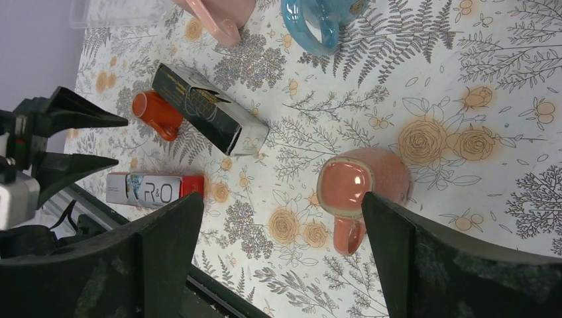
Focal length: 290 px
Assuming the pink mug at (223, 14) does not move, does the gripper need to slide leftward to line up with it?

Yes.

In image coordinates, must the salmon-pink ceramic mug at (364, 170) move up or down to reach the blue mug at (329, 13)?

Up.

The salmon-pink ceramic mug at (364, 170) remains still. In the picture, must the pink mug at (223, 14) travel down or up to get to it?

Down.

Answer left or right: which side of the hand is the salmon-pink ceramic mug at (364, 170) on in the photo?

Right.

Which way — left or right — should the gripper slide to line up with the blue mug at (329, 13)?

Right.

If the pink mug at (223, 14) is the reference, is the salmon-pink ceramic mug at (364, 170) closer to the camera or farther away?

Closer.

